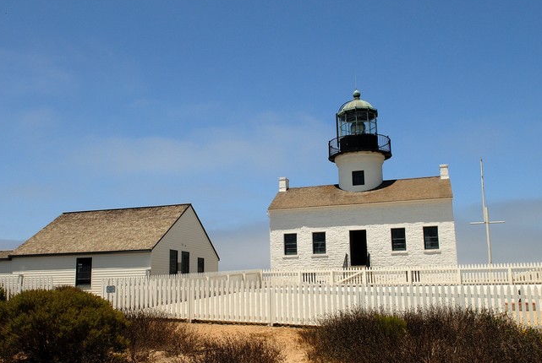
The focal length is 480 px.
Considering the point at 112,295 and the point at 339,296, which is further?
the point at 112,295

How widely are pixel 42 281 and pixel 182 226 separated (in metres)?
8.09

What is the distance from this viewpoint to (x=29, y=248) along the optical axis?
83.9 ft

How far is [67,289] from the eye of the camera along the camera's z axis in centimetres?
812

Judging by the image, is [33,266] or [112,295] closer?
[112,295]

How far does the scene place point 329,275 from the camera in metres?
21.1

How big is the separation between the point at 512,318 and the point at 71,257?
21150 millimetres

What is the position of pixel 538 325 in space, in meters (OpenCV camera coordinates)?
(5.52, 2.99, 9.90)

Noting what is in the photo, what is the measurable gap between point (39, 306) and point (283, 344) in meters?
4.72

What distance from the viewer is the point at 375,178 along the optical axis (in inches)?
1123

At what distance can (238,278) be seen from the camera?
68.9 feet

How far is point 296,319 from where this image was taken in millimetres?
12195

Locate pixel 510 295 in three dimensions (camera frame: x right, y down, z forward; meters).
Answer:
(5.41, 2.58, 10.83)

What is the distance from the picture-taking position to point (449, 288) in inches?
450

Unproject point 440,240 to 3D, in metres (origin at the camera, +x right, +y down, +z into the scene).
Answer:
(8.98, 3.11, 25.25)

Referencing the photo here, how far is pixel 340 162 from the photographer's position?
2940cm

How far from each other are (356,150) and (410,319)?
19.5 m

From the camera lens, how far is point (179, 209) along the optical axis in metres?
26.7

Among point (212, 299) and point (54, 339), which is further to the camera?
point (212, 299)

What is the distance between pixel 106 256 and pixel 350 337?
59.7 feet

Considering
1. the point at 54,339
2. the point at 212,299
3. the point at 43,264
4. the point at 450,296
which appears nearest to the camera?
the point at 54,339

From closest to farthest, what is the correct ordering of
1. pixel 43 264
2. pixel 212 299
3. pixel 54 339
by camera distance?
pixel 54 339 < pixel 212 299 < pixel 43 264

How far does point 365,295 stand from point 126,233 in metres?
16.5
